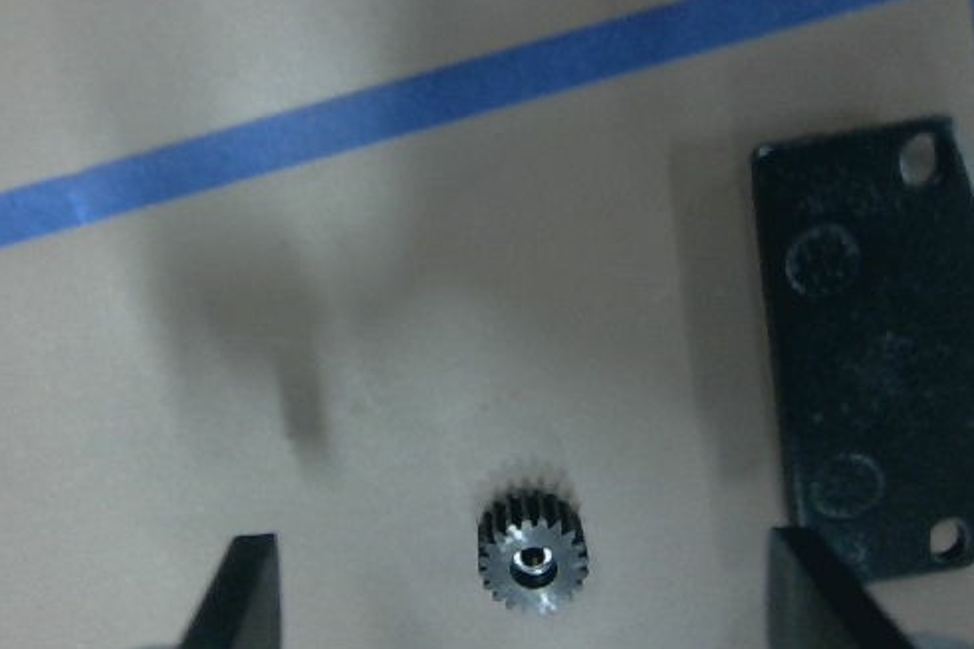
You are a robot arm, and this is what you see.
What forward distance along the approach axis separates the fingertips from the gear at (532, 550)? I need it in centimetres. about 2 centimetres
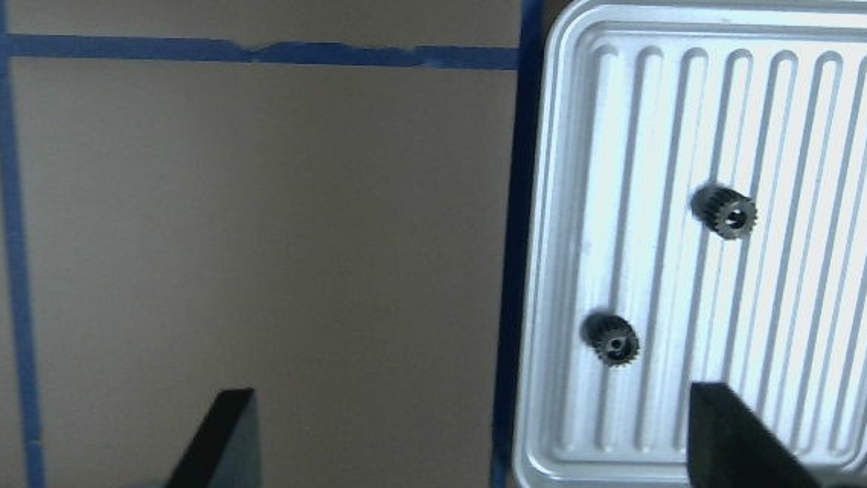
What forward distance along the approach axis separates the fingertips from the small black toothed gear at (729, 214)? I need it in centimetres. about 17 centimetres
